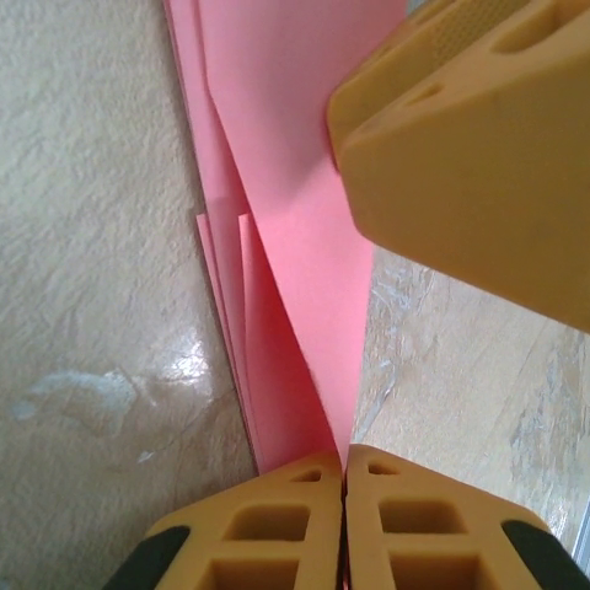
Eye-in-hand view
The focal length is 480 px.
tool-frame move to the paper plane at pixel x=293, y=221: left: 0.9 cm, up: 4.5 cm and forward: 1.3 cm
